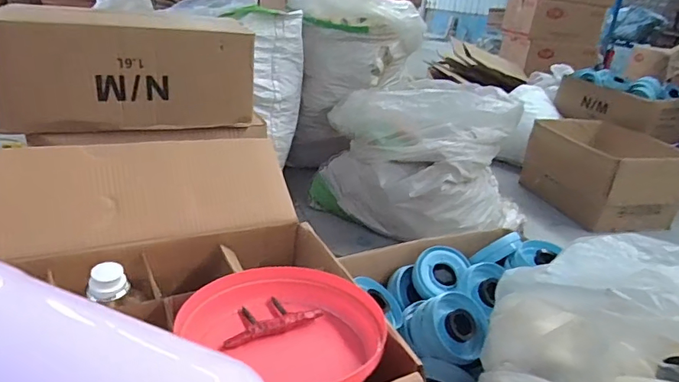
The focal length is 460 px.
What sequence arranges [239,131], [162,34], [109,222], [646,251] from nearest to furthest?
[109,222]
[646,251]
[162,34]
[239,131]

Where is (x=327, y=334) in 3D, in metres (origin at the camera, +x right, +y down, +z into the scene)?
(-0.014, 0.177, 0.576)

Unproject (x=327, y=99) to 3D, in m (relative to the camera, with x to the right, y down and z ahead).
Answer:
(-0.051, -0.402, 2.038)

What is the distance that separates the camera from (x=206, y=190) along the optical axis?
79.3cm

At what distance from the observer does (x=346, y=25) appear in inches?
78.31

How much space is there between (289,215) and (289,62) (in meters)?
1.25

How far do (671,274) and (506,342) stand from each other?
25.2 centimetres

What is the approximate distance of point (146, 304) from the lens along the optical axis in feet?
1.99

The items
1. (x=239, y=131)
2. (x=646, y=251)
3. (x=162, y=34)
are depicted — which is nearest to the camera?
(x=646, y=251)

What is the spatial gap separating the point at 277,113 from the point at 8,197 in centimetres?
131.4

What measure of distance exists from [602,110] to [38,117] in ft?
8.08

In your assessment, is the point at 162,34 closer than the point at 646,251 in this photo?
No

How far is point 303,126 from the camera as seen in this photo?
2.12 metres

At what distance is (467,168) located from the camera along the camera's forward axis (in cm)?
151.2

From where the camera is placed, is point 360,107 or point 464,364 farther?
point 360,107

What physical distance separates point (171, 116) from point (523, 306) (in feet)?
2.96

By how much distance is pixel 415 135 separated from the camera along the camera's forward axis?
5.114ft

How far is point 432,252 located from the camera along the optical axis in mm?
1046

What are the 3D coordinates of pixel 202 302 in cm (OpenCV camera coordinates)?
(-16.7, 13.6, 57.2)

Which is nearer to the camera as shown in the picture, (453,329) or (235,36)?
(453,329)

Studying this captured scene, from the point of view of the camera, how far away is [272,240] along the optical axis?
80.0 centimetres

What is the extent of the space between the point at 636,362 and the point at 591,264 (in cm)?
18.0

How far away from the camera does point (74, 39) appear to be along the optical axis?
1.00 metres
